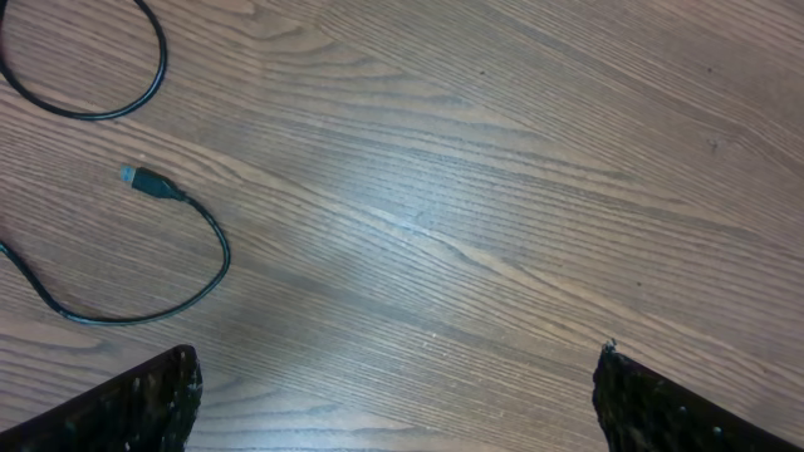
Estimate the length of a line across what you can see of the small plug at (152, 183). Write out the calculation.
Actual size ≈ 4.9 cm
Opposite edges: (121, 170), (185, 198)
Apparent size = √((185 - 121)² + (198 - 170)²) = 70 px
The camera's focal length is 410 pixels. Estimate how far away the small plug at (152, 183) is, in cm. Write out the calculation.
Depth = focal length × actual size / apparent size = 410 × 4.9 / 70 = 28.7 cm
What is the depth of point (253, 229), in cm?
32.3
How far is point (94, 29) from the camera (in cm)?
30.2
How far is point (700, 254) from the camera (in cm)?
41.4
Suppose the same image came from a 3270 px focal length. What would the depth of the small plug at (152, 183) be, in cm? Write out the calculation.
Depth = focal length × actual size / apparent size = 3270 × 4.9 / 70 = 228.9 cm
